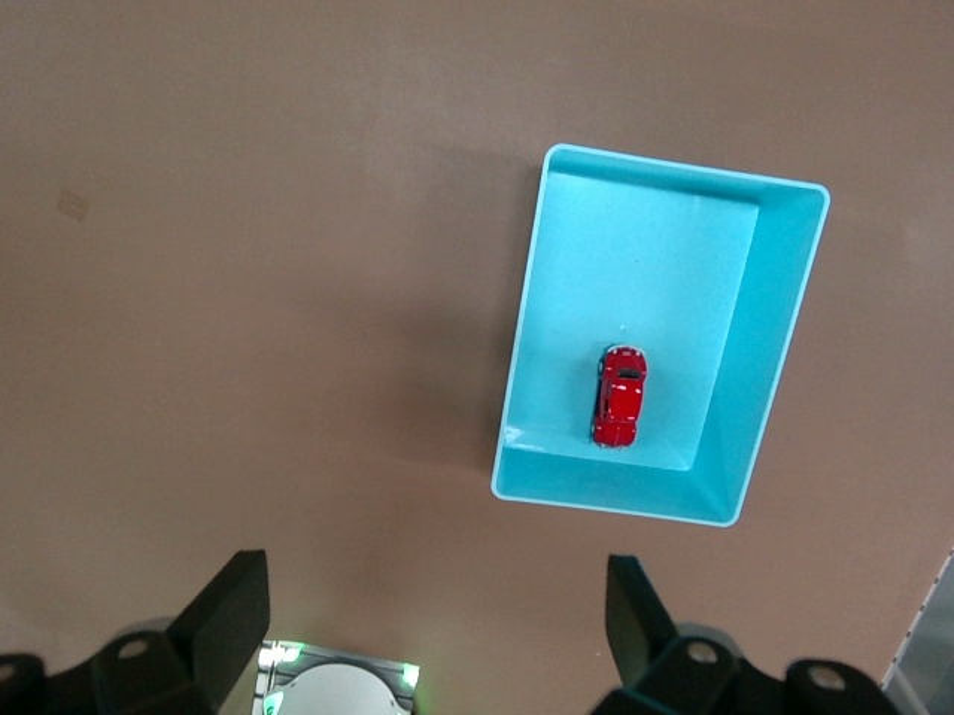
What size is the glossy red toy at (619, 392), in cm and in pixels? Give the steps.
Real size: about 10.2 cm
Endpoints: (612, 445), (626, 346)
Size in the image = sqrt((626 - 612)^2 + (445 - 346)^2) = 100 px
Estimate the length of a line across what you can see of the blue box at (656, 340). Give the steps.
Real size: about 24.9 cm
Endpoints: (519, 318), (783, 361)
Size in the image = sqrt((783 - 519)^2 + (361 - 318)^2) = 267 px
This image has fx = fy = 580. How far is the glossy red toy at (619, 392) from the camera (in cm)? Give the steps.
Depth = focal length * real size / size in the image = 580 * 10.2 / 100 = 59.2 cm
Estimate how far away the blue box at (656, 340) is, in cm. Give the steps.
Depth = focal length * real size / size in the image = 580 * 24.9 / 267 = 54.1 cm
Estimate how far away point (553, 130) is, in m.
0.552
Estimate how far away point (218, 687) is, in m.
0.121
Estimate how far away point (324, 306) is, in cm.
59.3
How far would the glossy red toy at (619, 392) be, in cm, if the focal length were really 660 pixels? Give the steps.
Depth = focal length * real size / size in the image = 660 * 10.2 / 100 = 67.3 cm
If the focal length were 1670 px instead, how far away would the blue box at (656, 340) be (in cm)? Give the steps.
Depth = focal length * real size / size in the image = 1670 * 24.9 / 267 = 155.7 cm
